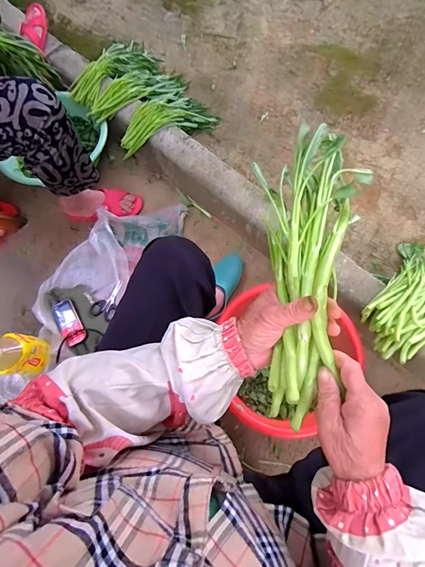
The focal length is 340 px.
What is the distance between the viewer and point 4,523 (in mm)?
185

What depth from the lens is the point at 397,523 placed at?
279mm

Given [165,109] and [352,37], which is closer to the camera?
[165,109]

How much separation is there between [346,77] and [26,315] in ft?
4.218

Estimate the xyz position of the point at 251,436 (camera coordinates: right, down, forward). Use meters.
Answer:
(0.095, 0.375, 0.830)

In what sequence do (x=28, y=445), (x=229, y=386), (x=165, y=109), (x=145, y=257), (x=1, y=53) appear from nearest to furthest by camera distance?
1. (x=28, y=445)
2. (x=229, y=386)
3. (x=145, y=257)
4. (x=1, y=53)
5. (x=165, y=109)

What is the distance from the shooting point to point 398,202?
1011 millimetres

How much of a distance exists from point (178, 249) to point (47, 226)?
72.6 cm

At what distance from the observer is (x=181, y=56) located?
119.3cm

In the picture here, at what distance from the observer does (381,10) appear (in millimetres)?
1348

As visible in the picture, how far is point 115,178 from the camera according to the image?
1.127 metres

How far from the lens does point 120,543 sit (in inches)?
8.13

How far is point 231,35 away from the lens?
4.072ft

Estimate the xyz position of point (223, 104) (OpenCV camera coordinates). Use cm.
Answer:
(3.8, -59.2, 112.0)

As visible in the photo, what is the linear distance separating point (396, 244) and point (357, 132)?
41.0 centimetres

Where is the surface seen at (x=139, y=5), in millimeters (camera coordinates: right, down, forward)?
(-274, -1044, 1271)

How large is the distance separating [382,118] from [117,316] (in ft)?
3.629

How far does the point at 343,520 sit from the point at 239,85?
48.44 inches

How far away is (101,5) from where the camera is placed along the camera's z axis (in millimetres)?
1253

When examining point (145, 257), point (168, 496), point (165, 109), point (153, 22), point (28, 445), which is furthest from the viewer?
point (153, 22)

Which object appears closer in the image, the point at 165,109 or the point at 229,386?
the point at 229,386

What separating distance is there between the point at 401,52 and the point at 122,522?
157.4 centimetres

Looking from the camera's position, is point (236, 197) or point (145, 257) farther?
point (236, 197)
